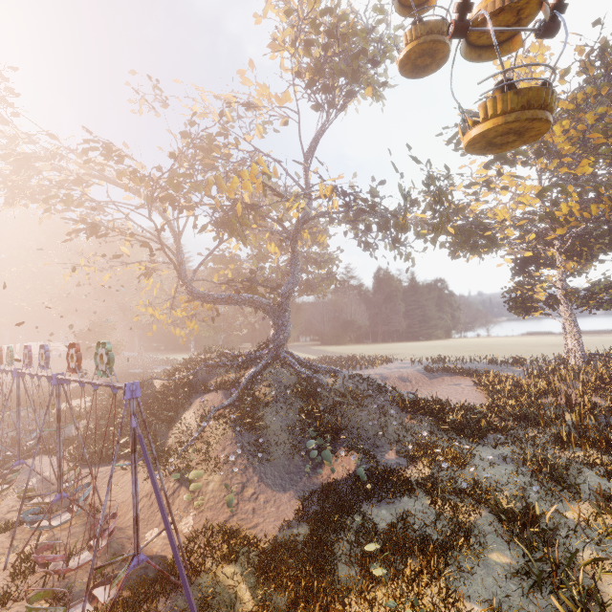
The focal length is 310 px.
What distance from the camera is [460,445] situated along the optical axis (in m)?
16.2

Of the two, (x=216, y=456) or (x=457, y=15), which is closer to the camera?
(x=457, y=15)

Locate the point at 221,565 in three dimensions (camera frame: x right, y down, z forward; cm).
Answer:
(-258, 790, 931)

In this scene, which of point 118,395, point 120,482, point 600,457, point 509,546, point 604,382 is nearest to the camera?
point 509,546

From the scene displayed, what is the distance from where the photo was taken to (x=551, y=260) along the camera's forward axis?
97.4 feet

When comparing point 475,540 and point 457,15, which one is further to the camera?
point 475,540

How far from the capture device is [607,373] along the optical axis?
80.8ft

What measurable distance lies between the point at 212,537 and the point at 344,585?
4.77 m

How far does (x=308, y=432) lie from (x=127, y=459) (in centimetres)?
1084

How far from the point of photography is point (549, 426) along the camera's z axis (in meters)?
16.5

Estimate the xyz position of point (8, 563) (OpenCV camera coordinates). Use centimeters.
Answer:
(-1037, 897, 1066)

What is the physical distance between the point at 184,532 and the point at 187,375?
1204cm

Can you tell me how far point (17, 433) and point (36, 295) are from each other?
64662mm

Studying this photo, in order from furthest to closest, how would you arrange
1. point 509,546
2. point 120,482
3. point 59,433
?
1. point 120,482
2. point 59,433
3. point 509,546

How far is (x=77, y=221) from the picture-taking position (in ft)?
66.8

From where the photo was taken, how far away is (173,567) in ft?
30.7

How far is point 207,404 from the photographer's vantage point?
19.5 metres

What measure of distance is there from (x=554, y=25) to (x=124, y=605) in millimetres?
17399

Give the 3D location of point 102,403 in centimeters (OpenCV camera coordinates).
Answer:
(-1963, 938, 2956)

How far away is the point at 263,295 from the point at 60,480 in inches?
880

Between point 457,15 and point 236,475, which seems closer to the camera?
point 457,15

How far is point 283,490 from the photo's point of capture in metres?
14.5

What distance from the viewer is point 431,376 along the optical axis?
35531 mm
